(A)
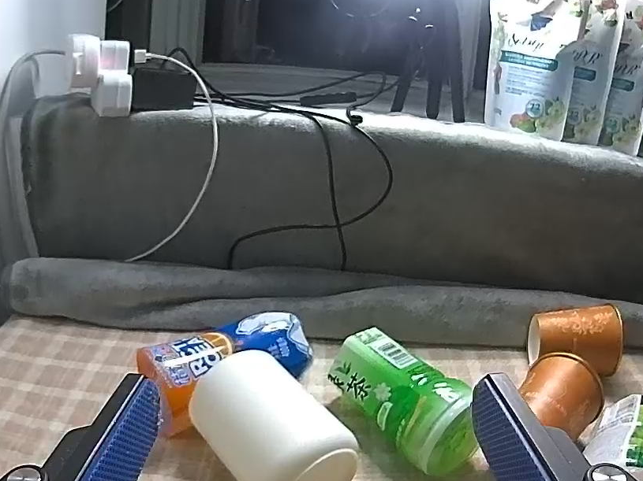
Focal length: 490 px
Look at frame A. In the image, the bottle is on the right.
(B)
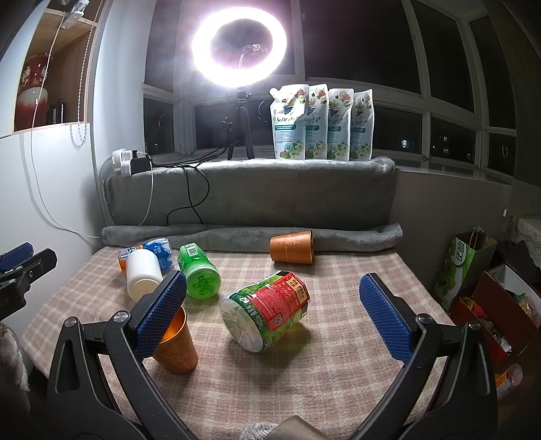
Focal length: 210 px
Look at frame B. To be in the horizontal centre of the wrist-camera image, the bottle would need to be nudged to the right.
